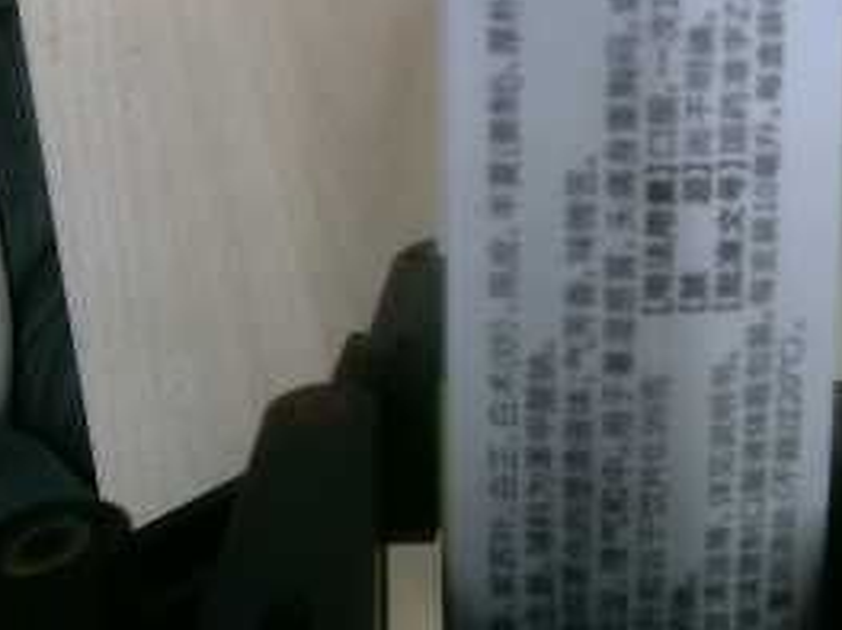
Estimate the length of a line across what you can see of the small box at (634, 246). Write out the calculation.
Actual size ≈ 3.4 cm
Edge pixels: (443, 246), (837, 246)
Apparent size = 837 - 443 = 394 px
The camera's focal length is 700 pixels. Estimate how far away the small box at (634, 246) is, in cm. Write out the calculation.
Depth = focal length × actual size / apparent size = 700 × 3.4 / 394 = 6.0 cm
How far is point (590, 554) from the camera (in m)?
0.064
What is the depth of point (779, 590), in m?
0.065
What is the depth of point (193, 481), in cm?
14.6
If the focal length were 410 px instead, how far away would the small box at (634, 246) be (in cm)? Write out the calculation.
Depth = focal length × actual size / apparent size = 410 × 3.4 / 394 = 3.5 cm
